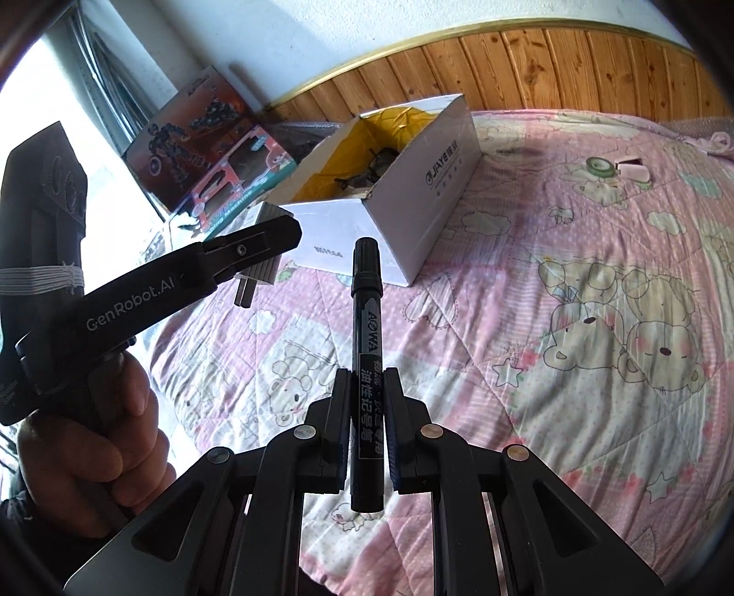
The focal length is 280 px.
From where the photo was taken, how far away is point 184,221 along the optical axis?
747mm

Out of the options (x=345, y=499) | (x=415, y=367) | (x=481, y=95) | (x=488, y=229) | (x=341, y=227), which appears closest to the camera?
(x=345, y=499)

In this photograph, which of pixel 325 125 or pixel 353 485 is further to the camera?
pixel 325 125

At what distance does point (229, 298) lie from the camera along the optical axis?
49.8 centimetres

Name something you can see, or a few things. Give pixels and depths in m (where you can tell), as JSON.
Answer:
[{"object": "tape", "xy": [600, 166]}, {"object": "adapter", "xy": [269, 271], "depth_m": 0.142}, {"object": "black marker pen", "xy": [366, 349], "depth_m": 0.122}, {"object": "box", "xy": [413, 229], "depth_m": 0.293}]

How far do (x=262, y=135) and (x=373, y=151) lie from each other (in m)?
0.444

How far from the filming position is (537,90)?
1.227 feet

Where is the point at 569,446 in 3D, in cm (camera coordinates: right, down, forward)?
(15.1, 10.5, 14.7)

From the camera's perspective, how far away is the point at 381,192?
0.243m

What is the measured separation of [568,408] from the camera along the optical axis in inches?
6.43

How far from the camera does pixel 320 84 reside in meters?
0.607

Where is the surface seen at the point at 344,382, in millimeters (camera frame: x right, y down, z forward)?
(-7, 31, 108)

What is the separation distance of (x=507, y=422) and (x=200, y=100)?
1088 millimetres

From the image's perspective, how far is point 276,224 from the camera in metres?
0.132

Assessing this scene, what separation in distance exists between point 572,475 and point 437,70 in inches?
28.30

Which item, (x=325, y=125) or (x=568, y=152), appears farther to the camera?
(x=325, y=125)

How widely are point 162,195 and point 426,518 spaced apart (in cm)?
108.2

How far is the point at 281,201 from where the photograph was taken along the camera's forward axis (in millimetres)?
403
